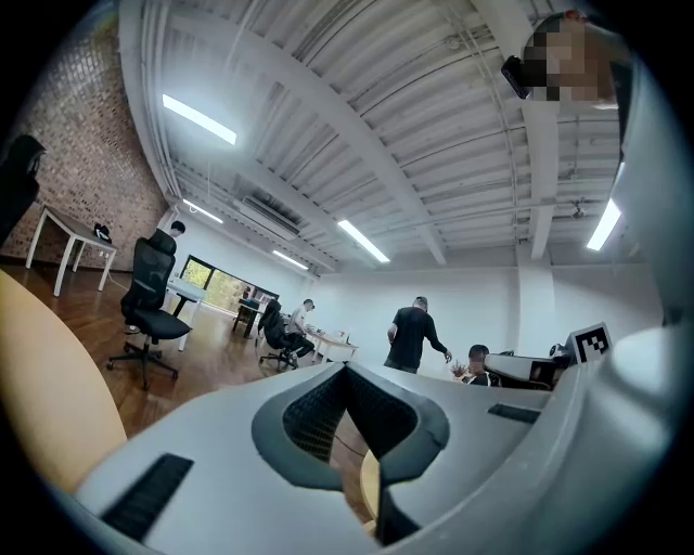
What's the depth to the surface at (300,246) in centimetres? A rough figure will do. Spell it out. four hundred twenty-seven centimetres
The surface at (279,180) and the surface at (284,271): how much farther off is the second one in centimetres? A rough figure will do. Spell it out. two hundred ninety-three centimetres
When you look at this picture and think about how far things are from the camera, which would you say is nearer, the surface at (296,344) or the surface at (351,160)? the surface at (351,160)
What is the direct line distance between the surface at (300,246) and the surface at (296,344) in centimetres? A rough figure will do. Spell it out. two hundred sixty-four centimetres
